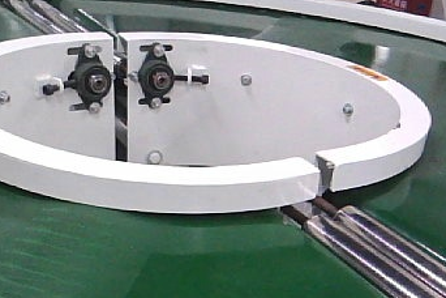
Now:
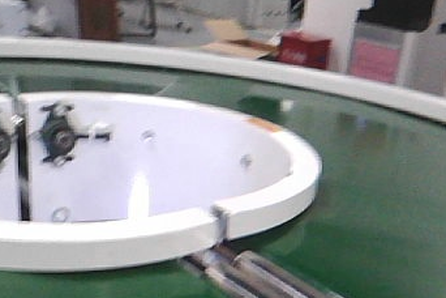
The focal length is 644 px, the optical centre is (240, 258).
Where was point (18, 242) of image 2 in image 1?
[119, 182]
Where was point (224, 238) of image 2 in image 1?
[327, 190]
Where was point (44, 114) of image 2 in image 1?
[143, 54]
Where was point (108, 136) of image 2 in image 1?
[206, 79]
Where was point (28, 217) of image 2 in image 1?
[124, 157]
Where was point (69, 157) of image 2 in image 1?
[166, 99]
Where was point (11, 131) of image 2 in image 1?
[111, 69]
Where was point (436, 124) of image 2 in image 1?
out of view
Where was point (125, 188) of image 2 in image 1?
[219, 134]
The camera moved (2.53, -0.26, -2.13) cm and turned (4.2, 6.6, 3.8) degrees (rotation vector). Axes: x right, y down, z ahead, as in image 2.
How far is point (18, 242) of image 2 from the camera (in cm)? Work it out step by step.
Same point in image 1: (119, 182)
Lens distortion: small
Without the rotation = (119, 182) rotated by (-4.2, -6.6, -3.8) degrees = (38, 239)
Disparity in x = 38 - 18 = 20 px
Pixels from centre = 38 - 240 = -202 px
Depth = (focal length * move right - pixels from centre * move ahead) / disparity = (644 * 2.53 - (-202) * (-2.13)) / 20 = (1629.32 - 430.26) / 20 = 1199.06 / 20 = 60.0 cm
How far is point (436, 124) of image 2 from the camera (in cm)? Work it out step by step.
Same point in image 1: out of view, so can't triangulate
Depth by eye ~ 136.2 cm
